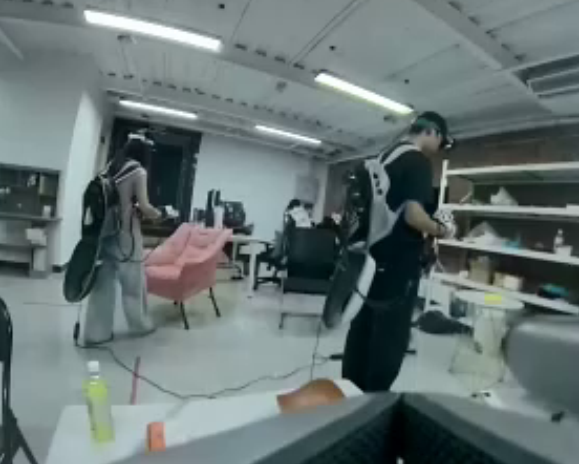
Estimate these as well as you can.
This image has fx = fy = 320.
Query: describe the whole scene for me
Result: It's an indoor workspace with strip lights on the ceiling, a pale floor with cables running across it, and white shelves holding assorted items on the right. Two people with backpacks are standing, one on the left near a pink armchair and one on the right facing the shelves. A white table in the foreground holds a bottle of yellow-green liquid and a small orange object.
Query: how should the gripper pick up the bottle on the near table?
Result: Grip it around the middle of the body with light force and keep it upright as you lift.
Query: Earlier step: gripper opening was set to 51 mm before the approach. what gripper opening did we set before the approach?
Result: It was set to 51 mm.
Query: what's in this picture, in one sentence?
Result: Two people wearing backpacks and headgear stand in a bright workshop-style room with a pink armchair, desks and white shelving.
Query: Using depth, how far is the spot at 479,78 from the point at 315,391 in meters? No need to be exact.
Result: 3.4 meters
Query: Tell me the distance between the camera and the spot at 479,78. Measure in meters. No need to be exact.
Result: 2.8 meters
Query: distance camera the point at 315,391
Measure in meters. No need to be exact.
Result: 1.0 meters
